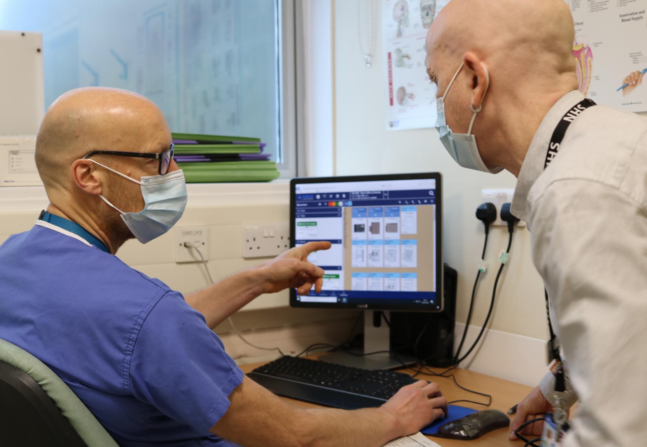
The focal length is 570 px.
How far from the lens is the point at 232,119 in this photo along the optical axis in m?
2.33

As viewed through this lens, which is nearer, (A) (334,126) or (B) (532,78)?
(B) (532,78)

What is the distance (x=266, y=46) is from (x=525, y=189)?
174cm

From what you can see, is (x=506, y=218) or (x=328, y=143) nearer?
(x=506, y=218)

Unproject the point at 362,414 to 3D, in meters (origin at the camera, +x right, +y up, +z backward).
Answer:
(0.08, -0.40, -1.18)

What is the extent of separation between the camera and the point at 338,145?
2207 millimetres

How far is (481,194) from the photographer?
1.67 meters

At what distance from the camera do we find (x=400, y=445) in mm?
1188

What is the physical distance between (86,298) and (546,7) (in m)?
0.88

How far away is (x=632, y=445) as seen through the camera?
1.98 feet

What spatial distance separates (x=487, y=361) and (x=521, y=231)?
1.34 ft

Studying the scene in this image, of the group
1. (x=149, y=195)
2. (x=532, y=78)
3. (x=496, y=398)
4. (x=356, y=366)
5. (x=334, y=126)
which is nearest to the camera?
(x=532, y=78)

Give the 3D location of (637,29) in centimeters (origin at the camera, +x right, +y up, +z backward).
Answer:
(71, 44, -129)

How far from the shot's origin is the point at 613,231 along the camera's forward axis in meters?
0.64

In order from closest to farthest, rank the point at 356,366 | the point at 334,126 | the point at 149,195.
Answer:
the point at 149,195 < the point at 356,366 < the point at 334,126

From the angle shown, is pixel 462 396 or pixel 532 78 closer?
pixel 532 78

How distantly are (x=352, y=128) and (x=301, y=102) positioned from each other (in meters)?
0.36

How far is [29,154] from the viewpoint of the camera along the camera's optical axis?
164cm

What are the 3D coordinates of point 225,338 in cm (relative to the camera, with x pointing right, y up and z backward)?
(-32, -38, -185)

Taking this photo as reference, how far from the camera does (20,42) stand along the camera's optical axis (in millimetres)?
1661

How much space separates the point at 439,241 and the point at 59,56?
1.46 meters

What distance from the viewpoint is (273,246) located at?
1.88 m

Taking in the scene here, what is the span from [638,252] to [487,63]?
1.39 feet
